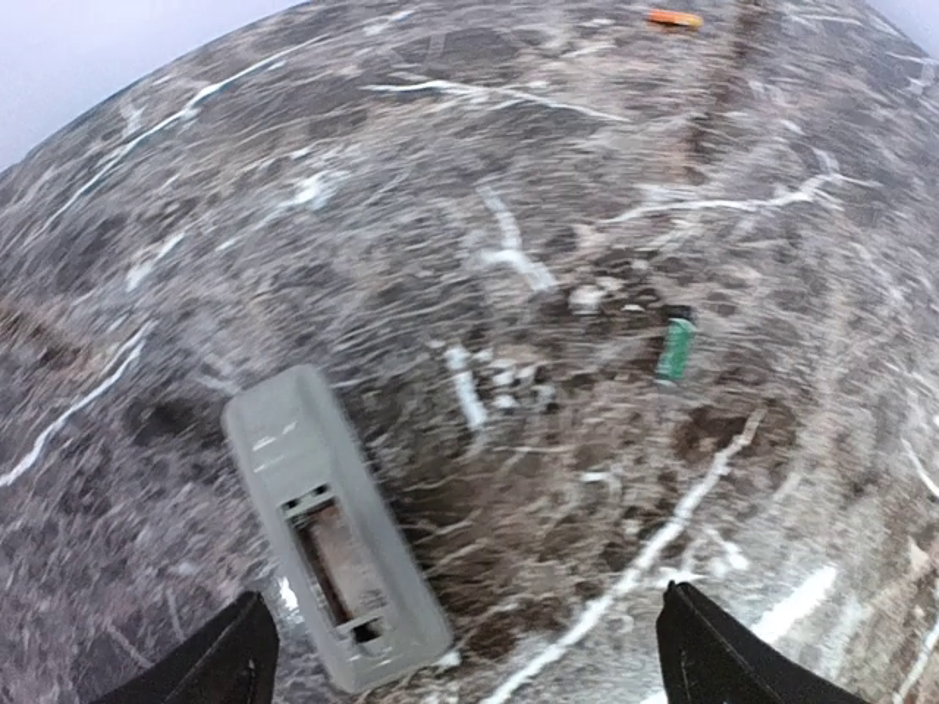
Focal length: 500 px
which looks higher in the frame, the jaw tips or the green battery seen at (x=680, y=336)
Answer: The green battery seen at (x=680, y=336)
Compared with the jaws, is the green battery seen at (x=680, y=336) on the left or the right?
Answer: Right
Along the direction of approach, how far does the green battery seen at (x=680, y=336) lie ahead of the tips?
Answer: Roughly 5.2 inches
